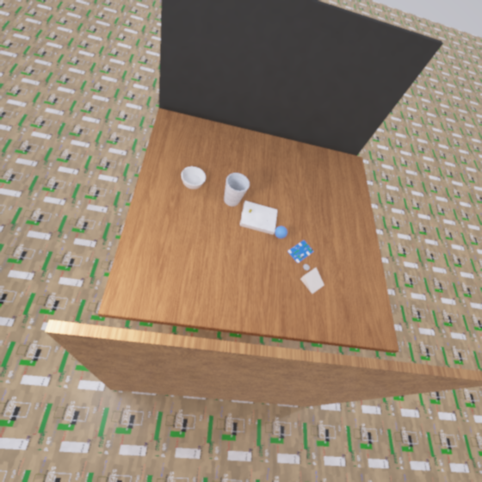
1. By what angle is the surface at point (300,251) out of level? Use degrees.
0°
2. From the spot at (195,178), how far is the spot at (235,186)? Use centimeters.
15.0 cm
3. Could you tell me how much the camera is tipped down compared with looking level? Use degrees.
57°
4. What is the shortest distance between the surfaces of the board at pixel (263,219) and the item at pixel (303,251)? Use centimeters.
7.7 cm
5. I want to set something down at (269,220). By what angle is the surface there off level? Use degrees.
0°
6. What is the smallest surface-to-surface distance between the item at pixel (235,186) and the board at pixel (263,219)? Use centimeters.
1.7 cm
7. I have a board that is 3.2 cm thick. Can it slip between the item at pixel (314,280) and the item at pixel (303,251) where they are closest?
yes
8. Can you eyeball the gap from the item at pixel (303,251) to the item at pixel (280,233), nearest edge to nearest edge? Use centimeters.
4.5 cm
